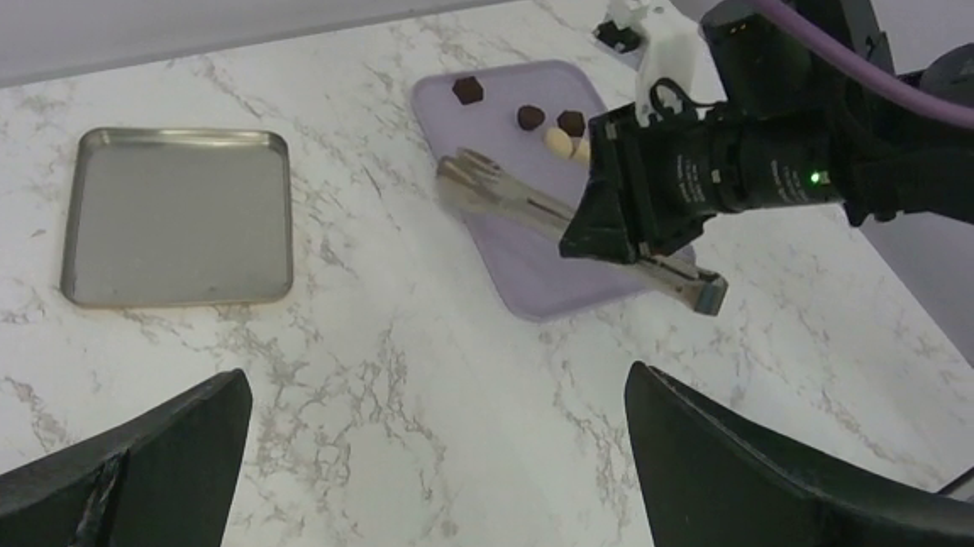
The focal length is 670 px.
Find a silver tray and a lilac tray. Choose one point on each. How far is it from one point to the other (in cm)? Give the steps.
Silver tray: at (182, 212), depth ≈ 59.4 cm
Lilac tray: at (542, 285), depth ≈ 63.3 cm
Gap in the image plane ≈ 33.6 cm
Depth gap = 63.3 - 59.4 = 3.9 cm
Straight-line distance = sqrt(gap in the image plane^2 + depth gap^2) = sqrt(33.6^2 + 3.9^2) = 33.8 cm
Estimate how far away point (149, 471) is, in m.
0.098
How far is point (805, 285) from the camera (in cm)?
70.5
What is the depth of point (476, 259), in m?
0.633
